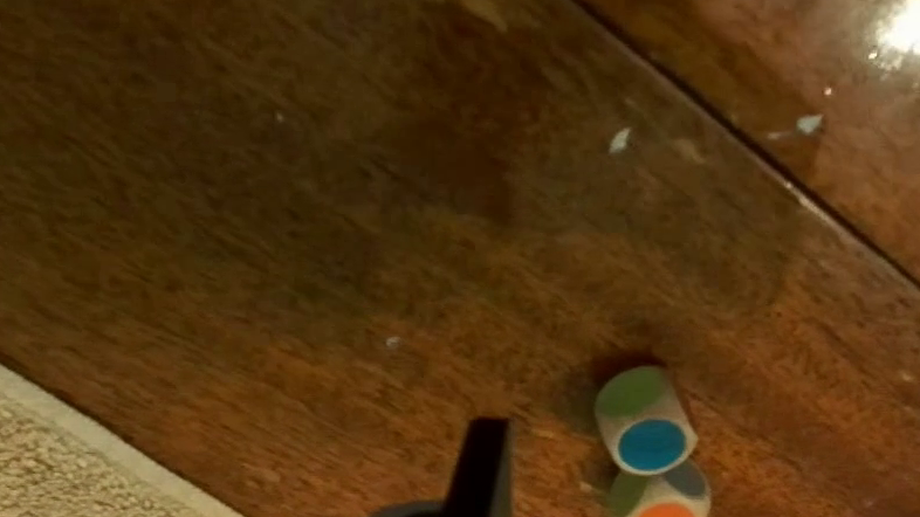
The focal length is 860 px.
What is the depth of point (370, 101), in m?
0.174
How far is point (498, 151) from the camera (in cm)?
18.2
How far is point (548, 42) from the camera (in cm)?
17.0
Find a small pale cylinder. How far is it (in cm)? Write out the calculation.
Position in the image: (649, 438)
Endpoints: (621, 373), (663, 470)
Span in pixels = sqrt((663 - 621)**2 + (470 - 373)**2) = 106 px
True span ~ 2.6 cm
Distance = focal length * true span / span in pixels = 860 * 2.6 / 106 = 21.1 cm
